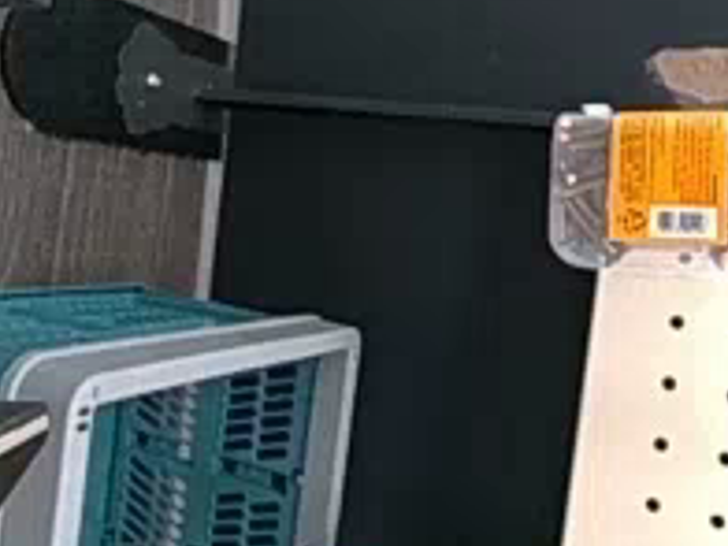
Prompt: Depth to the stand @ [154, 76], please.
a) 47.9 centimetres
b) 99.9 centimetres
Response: a

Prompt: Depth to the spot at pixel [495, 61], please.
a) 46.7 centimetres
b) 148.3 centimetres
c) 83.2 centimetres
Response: a

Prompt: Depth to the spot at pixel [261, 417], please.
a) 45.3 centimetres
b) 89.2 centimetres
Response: a

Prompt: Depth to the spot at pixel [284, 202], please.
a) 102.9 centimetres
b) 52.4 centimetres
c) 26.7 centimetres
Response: b

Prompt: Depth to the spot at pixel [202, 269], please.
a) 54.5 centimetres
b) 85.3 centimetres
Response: a

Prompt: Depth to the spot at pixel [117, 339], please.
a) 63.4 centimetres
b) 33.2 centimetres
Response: b

